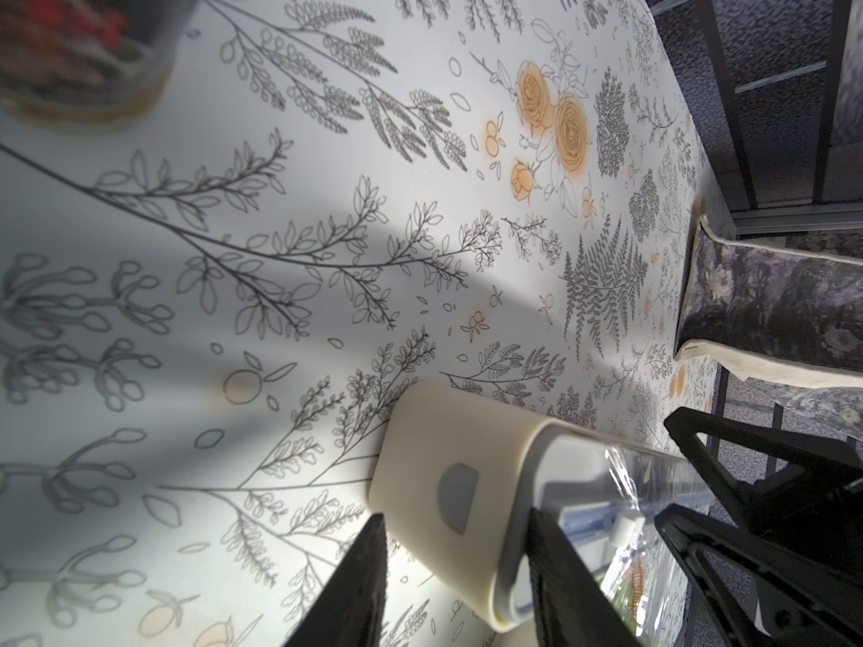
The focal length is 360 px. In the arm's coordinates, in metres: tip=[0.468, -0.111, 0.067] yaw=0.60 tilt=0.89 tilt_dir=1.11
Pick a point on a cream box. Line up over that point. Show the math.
Cream box: at (452, 505)
Going straight down, the gripper lands at: (357, 469)
Offset right in the image ≈ 0.006 m
Offset up in the image ≈ 0.000 m
Image right, in the arm's axes = (cos(yaw), sin(yaw)) = (cos(0.60), sin(0.60)) = (0.825, 0.565)
Image up, in the arm's axes = (-sin(yaw), cos(yaw)) = (-0.565, 0.825)
Move = offset right × image right + offset up × image up = 0.006 × (0.825, 0.565) + 0.000 × (-0.565, 0.825) = (0.005, 0.003) m
Goal = tip + move = (0.468, -0.111) + (0.005, 0.003) = (0.473, -0.108) m
Distance to move = √(0.005² + 0.003²) = 0.006 m
Lined up before moving (within 0.02 m)? 0.006 < 0.02, so yes
